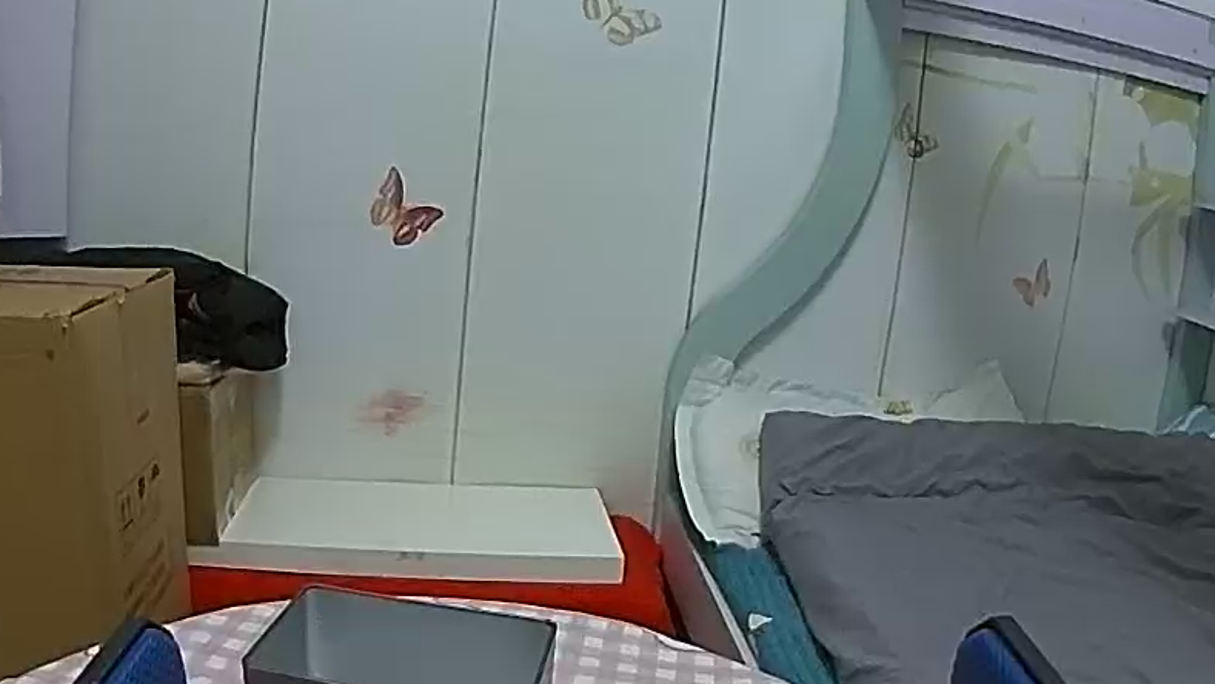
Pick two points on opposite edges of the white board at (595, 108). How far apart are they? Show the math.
Physical span: about 38.1 cm
Opposite edges: (489, 96), (709, 121)
Apparent span = sqrt((709 - 489)^2 + (121 - 96)^2) = 221 px
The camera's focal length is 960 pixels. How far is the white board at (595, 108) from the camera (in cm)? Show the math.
Distance from the camera = focal length * physical span / apparent span = 960 * 38.1 / 221 = 165.5 cm
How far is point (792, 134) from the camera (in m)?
1.625
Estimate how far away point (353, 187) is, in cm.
158.1
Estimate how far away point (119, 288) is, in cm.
104.0
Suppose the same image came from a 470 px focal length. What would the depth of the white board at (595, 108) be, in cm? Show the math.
Distance from the camera = focal length * physical span / apparent span = 470 * 38.1 / 221 = 81.0 cm
